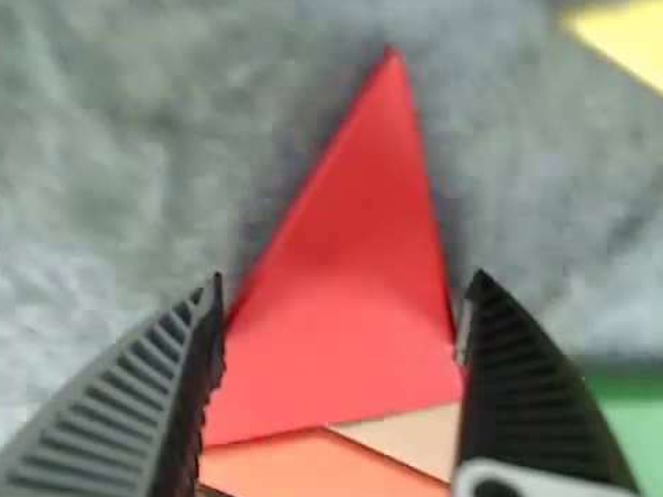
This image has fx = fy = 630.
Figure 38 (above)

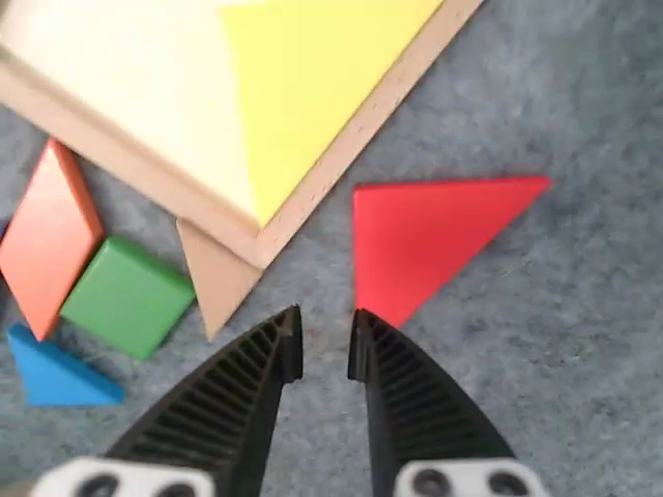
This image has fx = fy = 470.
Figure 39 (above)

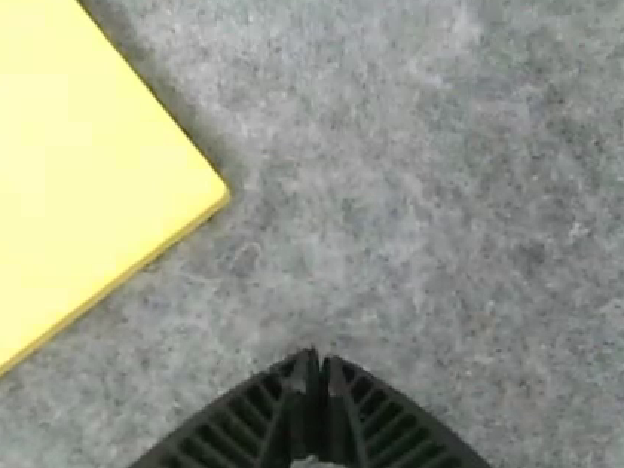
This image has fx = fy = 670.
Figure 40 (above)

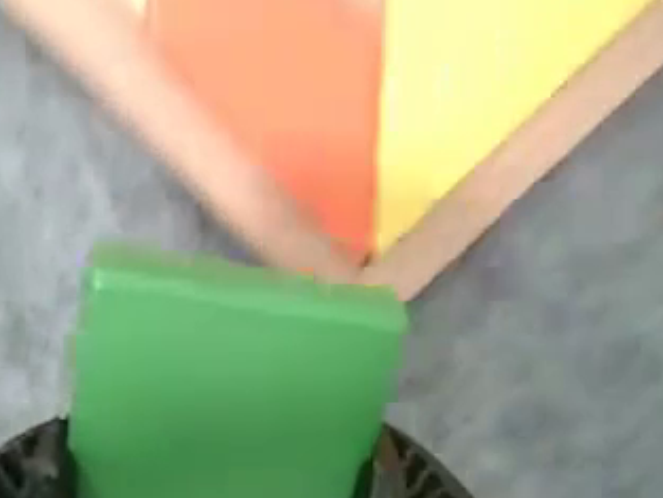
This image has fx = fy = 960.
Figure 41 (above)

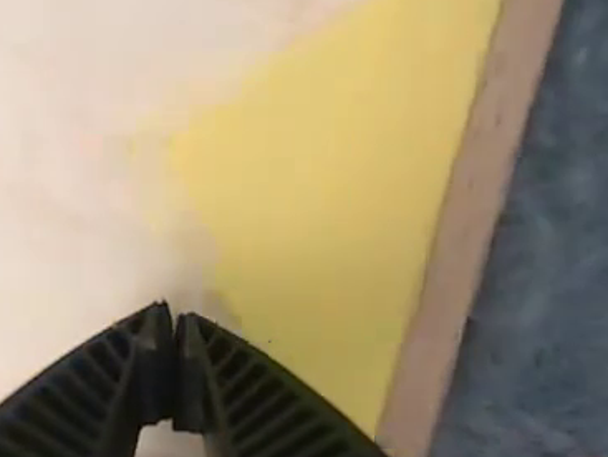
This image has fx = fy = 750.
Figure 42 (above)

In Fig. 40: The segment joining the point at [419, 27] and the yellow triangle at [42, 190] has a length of 0.081 m.
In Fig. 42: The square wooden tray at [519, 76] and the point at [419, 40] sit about 0.017 m from each other.
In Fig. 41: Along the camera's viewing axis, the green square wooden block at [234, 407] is 0.116 m out.
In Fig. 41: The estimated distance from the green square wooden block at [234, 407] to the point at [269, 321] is 0.012 m.
